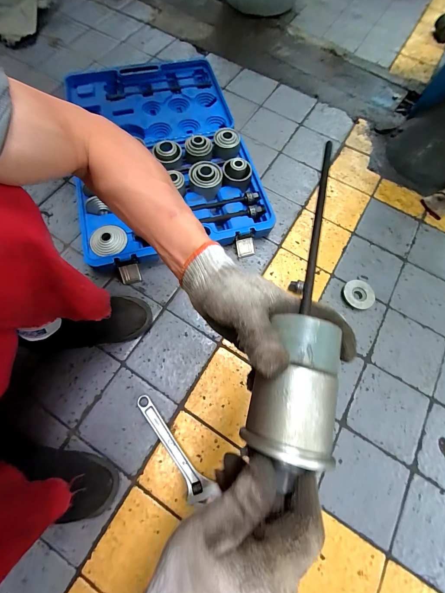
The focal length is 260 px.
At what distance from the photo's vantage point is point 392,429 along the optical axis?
574 millimetres

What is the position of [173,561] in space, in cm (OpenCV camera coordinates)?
(-3.3, 17.9, 18.8)

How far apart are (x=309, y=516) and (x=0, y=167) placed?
1.106ft

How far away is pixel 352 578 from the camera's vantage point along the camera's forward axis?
494 mm

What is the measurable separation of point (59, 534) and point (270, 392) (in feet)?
1.827

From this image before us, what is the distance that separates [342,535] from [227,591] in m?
0.486

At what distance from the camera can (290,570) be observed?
0.172 meters

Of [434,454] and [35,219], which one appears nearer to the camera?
[35,219]

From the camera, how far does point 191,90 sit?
32.48 inches

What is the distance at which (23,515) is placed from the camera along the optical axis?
0.328 metres

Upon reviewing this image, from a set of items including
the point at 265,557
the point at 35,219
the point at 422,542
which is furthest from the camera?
the point at 422,542

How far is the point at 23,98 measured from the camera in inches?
8.66

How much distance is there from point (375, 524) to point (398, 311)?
439 millimetres

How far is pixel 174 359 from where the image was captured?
0.595m

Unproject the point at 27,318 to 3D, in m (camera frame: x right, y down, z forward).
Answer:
(-0.277, 0.030, 0.367)

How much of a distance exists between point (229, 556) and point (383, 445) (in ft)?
1.701

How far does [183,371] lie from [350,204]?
65.5 cm

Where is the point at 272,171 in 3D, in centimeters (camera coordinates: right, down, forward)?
(15.1, -38.9, 78.9)

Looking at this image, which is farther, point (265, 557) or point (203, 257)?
point (203, 257)

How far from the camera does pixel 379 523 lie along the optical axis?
52.3cm

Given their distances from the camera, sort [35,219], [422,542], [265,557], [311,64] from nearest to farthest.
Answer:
[265,557], [35,219], [422,542], [311,64]

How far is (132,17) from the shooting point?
0.989 m

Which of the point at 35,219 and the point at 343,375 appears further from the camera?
the point at 343,375
